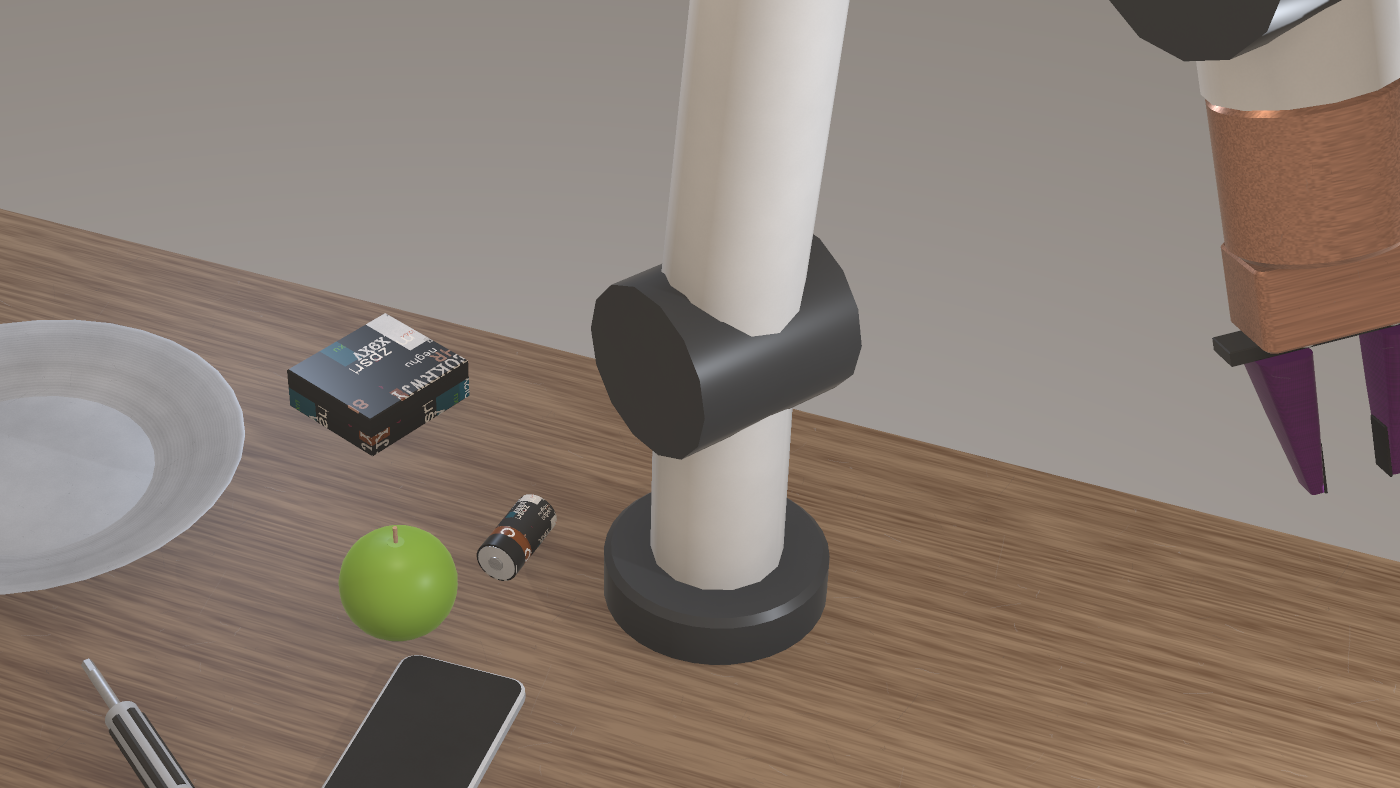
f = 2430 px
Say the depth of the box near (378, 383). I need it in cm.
Around 149 centimetres.

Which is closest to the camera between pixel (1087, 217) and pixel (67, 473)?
Pixel (67, 473).

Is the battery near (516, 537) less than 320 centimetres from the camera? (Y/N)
Y.

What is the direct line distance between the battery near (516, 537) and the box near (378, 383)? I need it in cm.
Around 16 centimetres.

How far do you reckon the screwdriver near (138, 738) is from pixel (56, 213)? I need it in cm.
Around 207 centimetres.

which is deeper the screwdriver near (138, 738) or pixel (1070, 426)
Pixel (1070, 426).

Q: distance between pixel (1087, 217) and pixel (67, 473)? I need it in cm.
Around 205 centimetres.

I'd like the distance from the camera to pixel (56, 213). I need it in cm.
Around 320 centimetres.

